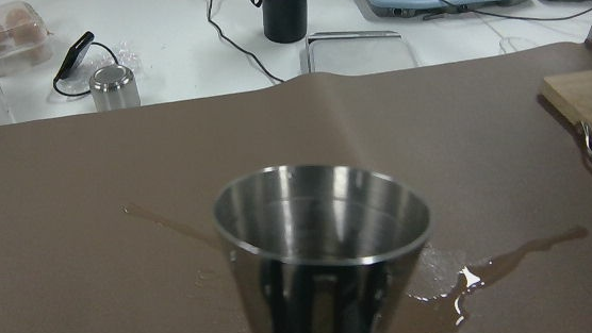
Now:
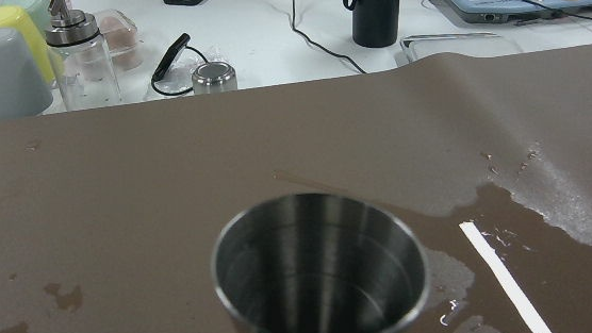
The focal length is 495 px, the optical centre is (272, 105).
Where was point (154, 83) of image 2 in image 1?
[57, 83]
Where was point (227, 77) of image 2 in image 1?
[125, 81]
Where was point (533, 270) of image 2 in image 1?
hidden
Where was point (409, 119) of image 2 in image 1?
[266, 146]
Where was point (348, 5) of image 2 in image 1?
[255, 2]
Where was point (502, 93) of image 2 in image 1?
[358, 117]
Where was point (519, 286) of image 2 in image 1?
hidden
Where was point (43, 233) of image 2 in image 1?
out of view
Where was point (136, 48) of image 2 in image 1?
[45, 42]
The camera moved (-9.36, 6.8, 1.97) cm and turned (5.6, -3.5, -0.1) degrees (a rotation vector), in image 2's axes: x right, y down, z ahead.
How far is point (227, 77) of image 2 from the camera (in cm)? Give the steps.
Match in image 1: (125, 81)
Lens distortion: small
Without the rotation = (125, 81) rotated by (-5.6, 3.5, 0.1) degrees = (157, 129)
Disparity in x = 157 − 227 = -70 px
Pixels from centre = 157 − 272 = -115 px
Depth = (focal length × move right − pixels from centre × move ahead) / disparity = (495 × (-9.36) − (-115) × 1.97) / (-70) = (-4633.2 − (-226.55)) / (-70) = -4406.65 / (-70) = 63.0 cm
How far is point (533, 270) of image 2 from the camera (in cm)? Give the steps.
Match in image 1: hidden, so can't triangulate
Depth ≈ 28.0 cm
